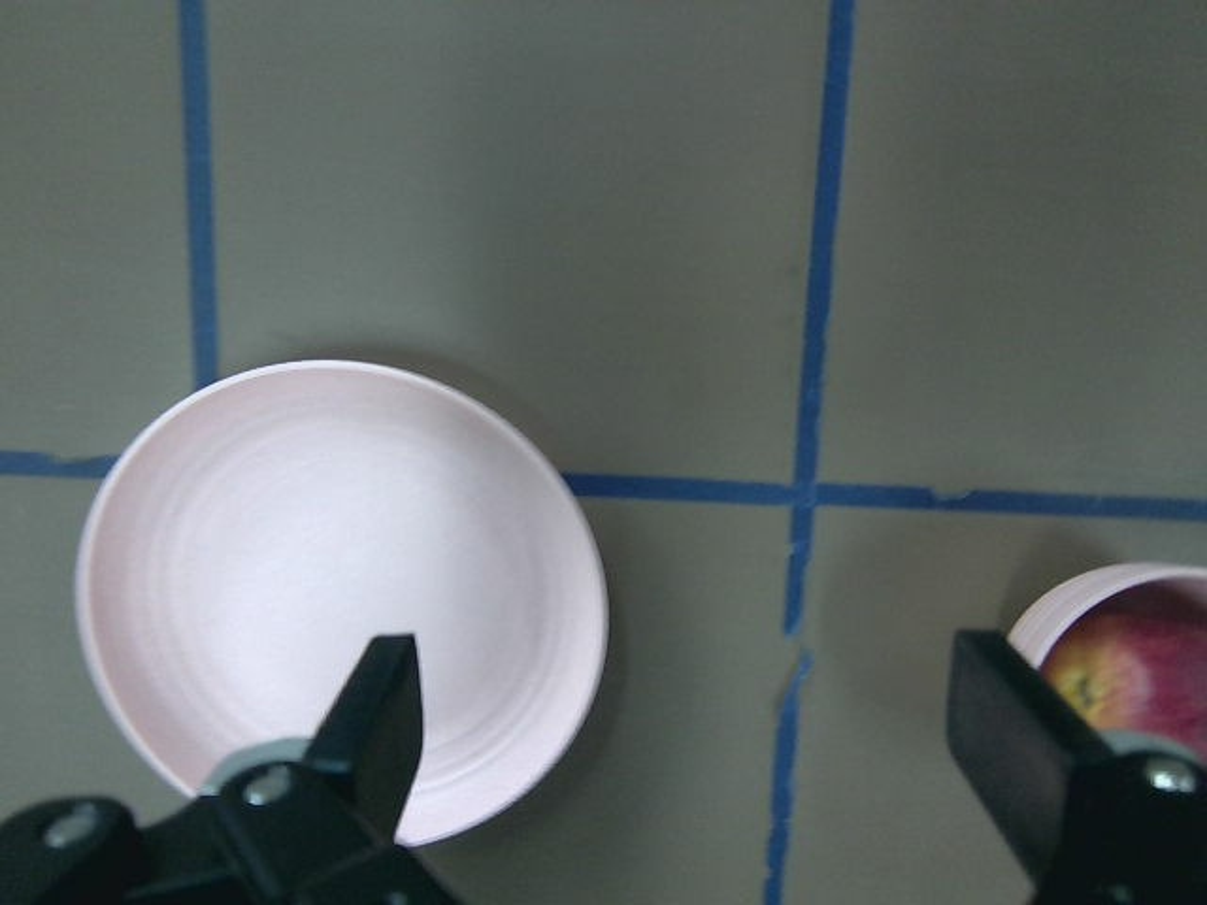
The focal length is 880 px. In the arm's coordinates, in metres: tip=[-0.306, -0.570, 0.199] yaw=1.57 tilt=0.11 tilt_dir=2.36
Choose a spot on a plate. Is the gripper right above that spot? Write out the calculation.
Plate: at (315, 508)
Spot straight below the gripper: (620, 480)
Error right in the picture: about -0.123 m
Error up in the picture: about -0.008 m
Picture right, in the arm's axes = (cos(yaw), sin(yaw)) = (cos(1.57), sin(1.57)) = (0.001, 1.000)
Picture up, in the arm's axes = (-sin(yaw), cos(yaw)) = (-1.000, 0.001)
Move = error right * picture right + error up * picture up = -0.123 * (0.001, 1.000) + (-0.008) * (-1.000, 0.001) = (0.008, -0.123) m
Target = tip + move = (-0.306, -0.570) + (0.008, -0.123) = (-0.298, -0.693) m
Length of the move = sqrt(0.008^2 + (-0.123)^2) = 0.123 m
Lined up (within 0.02 m)? 0.123 >= 0.02, so no
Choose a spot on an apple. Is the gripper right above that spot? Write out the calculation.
Apple: at (1128, 664)
Spot straight below the gripper: (620, 480)
Error right in the picture: about 0.188 m
Error up in the picture: about -0.068 m
Picture right, in the arm's axes = (cos(yaw), sin(yaw)) = (cos(1.57), sin(1.57)) = (0.001, 1.000)
Picture up, in the arm's axes = (-sin(yaw), cos(yaw)) = (-1.000, 0.001)
Move = error right * picture right + error up * picture up = 0.188 * (0.001, 1.000) + (-0.068) * (-1.000, 0.001) = (0.068, 0.188) m
Target = tip + move = (-0.306, -0.570) + (0.068, 0.188) = (-0.238, -0.382) m
Length of the move = sqrt(0.068^2 + 0.188^2) = 0.200 m
Lined up (within 0.02 m)? 0.200 >= 0.02, so no
